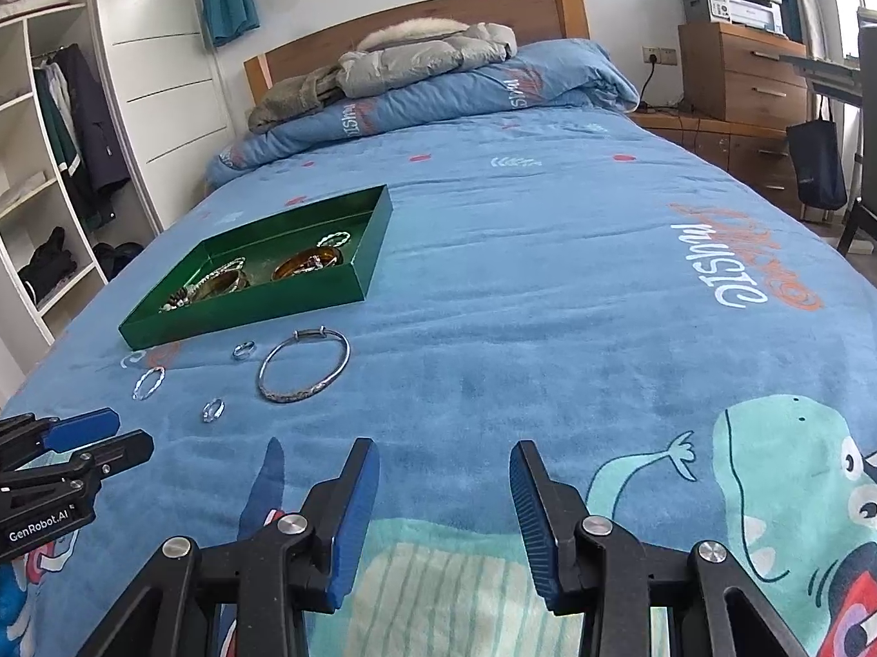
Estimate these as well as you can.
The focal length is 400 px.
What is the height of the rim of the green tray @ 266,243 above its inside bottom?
29 millimeters
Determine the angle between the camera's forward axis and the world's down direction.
54°
